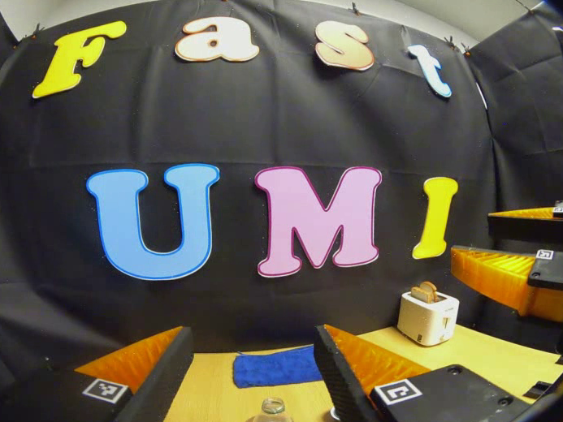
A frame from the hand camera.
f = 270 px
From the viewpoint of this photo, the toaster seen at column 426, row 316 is 0.704 m away.
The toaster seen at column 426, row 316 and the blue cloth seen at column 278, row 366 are 0.509 m apart.
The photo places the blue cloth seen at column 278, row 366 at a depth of 0.673 m.
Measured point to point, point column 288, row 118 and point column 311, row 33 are 0.400 m apart.
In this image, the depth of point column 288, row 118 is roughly 0.683 m.
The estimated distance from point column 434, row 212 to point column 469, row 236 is 0.280 m.
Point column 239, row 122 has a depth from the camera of 0.651 m.
